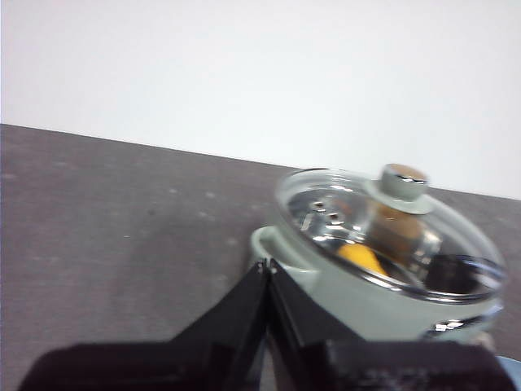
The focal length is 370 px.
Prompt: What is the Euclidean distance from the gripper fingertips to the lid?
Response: I'd put it at 34.6 cm.

